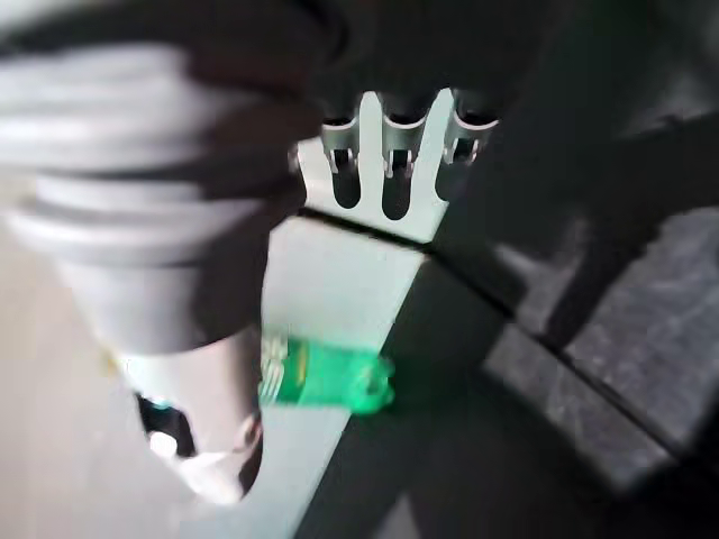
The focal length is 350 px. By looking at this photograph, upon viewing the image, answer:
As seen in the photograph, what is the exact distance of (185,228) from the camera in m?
0.054

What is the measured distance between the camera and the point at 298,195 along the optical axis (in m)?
0.065

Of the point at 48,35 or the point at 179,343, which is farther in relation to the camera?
the point at 179,343

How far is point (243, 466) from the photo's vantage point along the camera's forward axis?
0.085 m

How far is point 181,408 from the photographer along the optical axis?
7.1cm

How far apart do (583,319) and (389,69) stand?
0.269 m

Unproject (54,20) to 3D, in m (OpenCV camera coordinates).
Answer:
(-0.029, -0.027, 0.036)

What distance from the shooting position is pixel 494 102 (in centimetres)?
9.2

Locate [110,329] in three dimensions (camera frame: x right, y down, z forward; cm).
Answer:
(-4.0, 0.7, 6.2)

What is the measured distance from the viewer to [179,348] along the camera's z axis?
65mm

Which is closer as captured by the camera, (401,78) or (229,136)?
(229,136)

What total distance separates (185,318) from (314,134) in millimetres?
39

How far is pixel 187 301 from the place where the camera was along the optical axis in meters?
0.061

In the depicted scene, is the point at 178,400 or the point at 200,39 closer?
the point at 200,39

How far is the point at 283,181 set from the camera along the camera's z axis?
0.061 metres

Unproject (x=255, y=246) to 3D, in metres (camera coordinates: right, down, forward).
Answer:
(-0.016, -0.007, 0.064)

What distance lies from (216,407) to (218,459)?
0.052ft

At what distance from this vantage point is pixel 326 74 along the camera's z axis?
2.49 inches

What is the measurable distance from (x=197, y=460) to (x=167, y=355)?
0.097 ft

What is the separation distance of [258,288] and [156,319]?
0.76 inches
